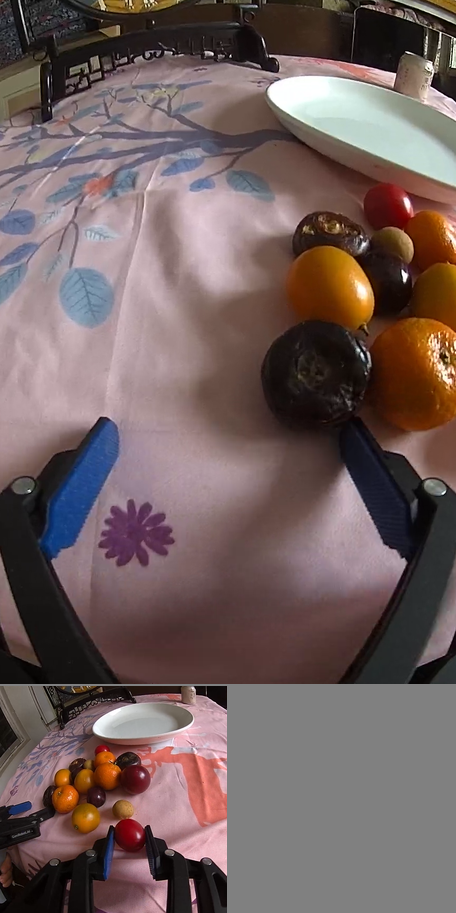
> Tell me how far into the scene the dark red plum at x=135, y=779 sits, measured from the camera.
I'd estimate 5.9in.
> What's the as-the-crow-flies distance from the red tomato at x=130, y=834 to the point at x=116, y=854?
Somewhere around 1.6in.
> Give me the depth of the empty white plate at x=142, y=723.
I'd estimate 11.0in.
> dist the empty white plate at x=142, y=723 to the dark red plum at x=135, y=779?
I'd say 8.7in.
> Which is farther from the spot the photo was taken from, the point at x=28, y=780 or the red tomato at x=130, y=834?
That would be the point at x=28, y=780.
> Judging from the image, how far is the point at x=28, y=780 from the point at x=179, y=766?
It's about 15.2in.
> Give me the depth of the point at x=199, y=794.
5.4in or so.
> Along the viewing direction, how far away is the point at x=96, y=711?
The camera is 19.8in from the point at x=96, y=711.
